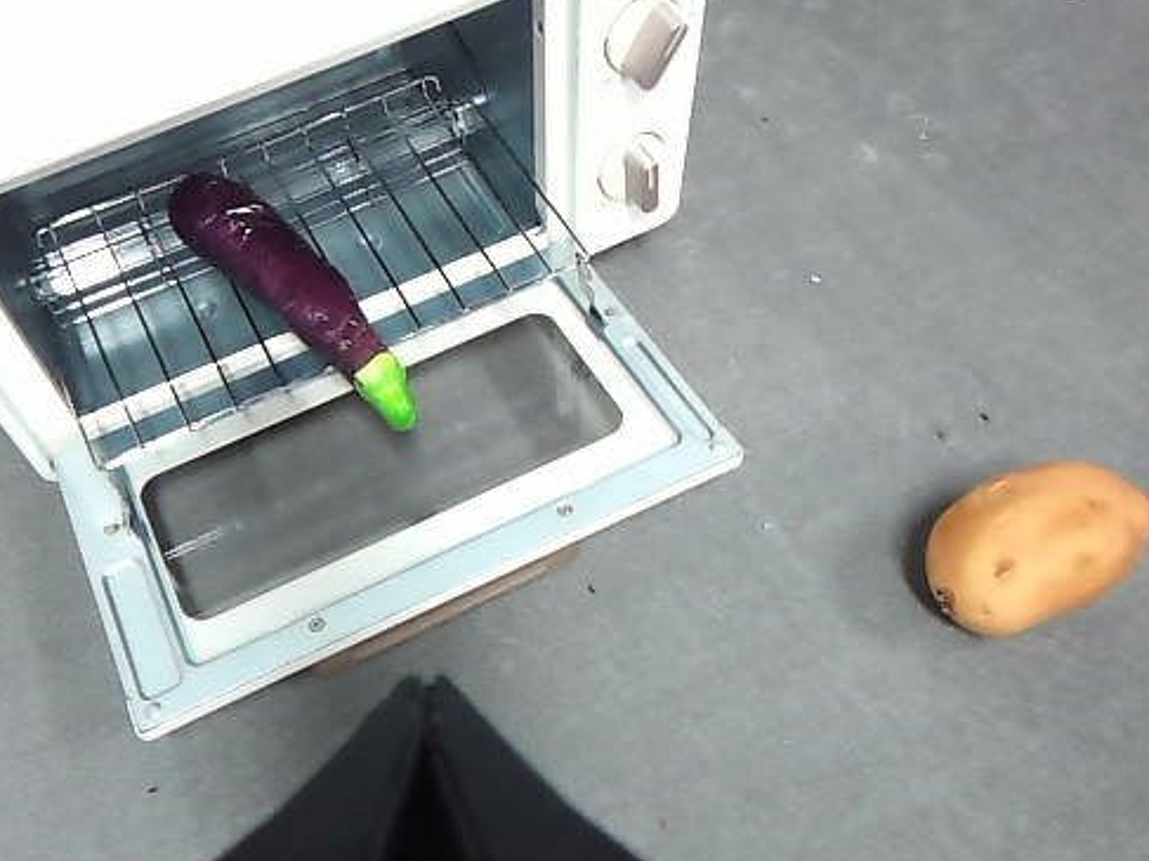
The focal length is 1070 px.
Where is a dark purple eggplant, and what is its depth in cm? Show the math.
Location: (281, 281)
Edge pixels: (282, 317), (329, 264)
Size in pixels = √((329 − 282)² + (317 − 264)²) = 71 px
Real size ≈ 3.2 cm
Depth = focal length × real size / size in pixels = 1070 × 3.2 / 71 = 48.2 cm
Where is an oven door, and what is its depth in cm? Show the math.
Location: (454, 560)
Edge pixels: (99, 601), (655, 346)
Size in pixels = √((655 − 99)² + (601 − 346)²) = 612 px
Real size ≈ 28.6 cm
Depth = focal length × real size / size in pixels = 1070 × 28.6 / 612 = 50.0 cm
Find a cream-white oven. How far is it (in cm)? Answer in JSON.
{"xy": [218, 45], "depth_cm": 41.8}
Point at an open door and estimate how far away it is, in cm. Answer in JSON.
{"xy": [381, 498], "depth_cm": 54.7}
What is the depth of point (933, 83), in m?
0.659
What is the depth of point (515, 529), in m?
0.474
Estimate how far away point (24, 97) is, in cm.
41.5
